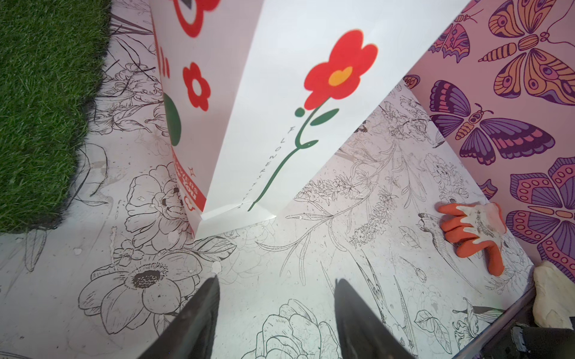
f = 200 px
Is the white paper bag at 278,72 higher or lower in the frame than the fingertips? higher
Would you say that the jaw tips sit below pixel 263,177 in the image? yes
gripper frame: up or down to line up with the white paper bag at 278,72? up
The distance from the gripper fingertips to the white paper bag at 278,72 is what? around 9 cm
